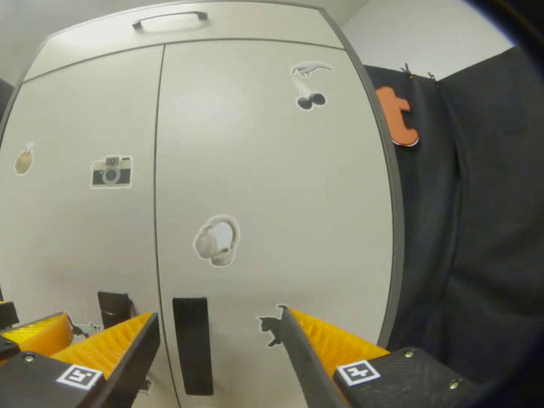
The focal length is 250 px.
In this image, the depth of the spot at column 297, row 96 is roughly 242 mm.
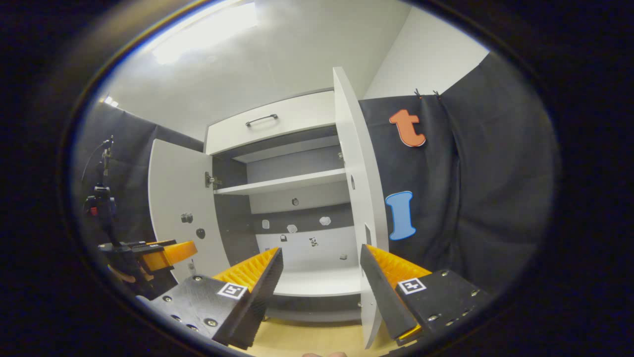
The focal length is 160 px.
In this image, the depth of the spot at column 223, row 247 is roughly 378 mm.
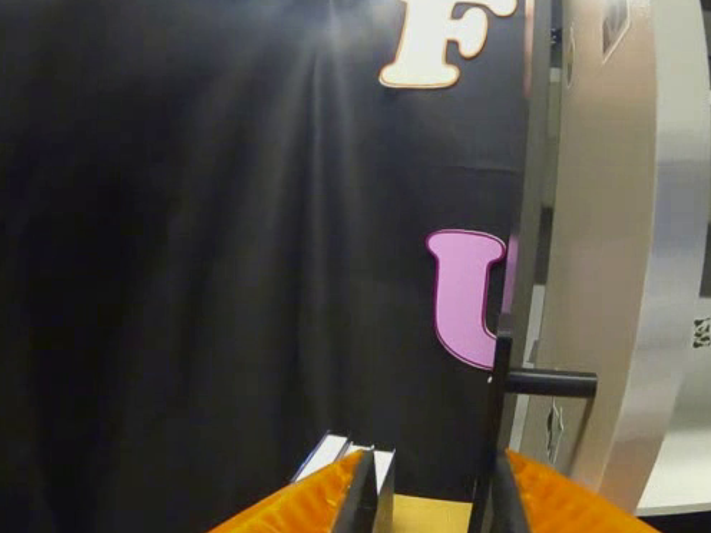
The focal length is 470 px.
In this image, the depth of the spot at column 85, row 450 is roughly 498 mm.
